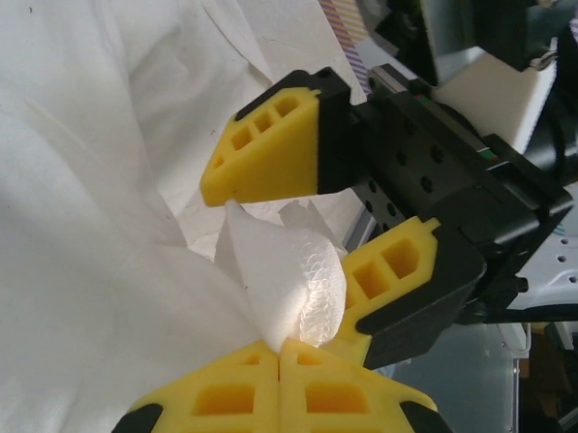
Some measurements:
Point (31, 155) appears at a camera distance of 185 millimetres.
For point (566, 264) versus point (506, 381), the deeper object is point (506, 381).
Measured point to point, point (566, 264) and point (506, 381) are 562 millimetres apart.
